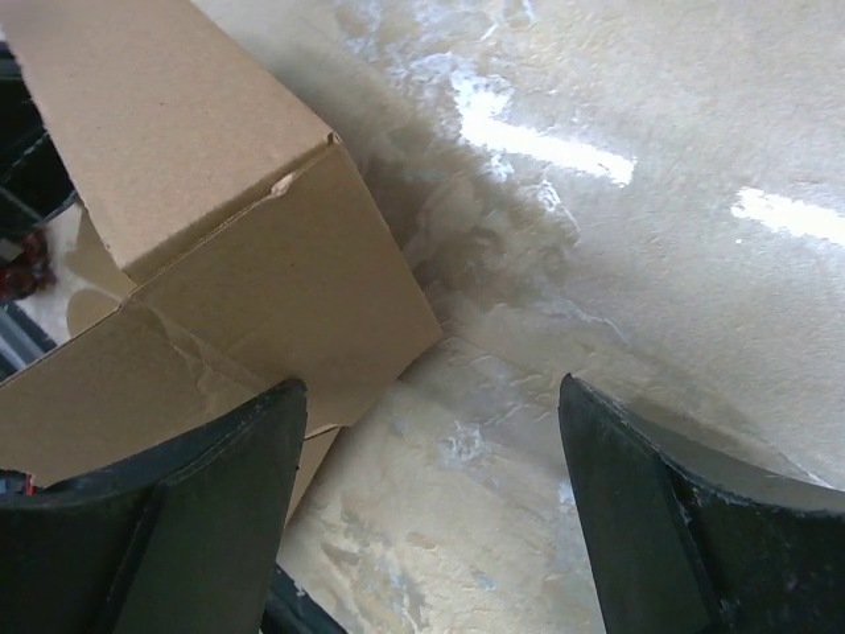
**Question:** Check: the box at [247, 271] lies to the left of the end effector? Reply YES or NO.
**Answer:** YES.

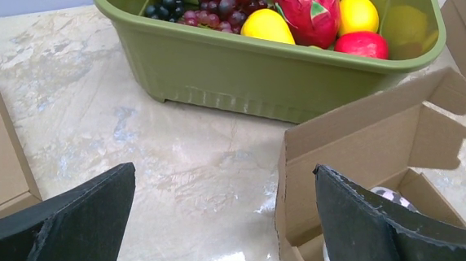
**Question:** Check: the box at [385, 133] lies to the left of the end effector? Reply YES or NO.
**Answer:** NO.

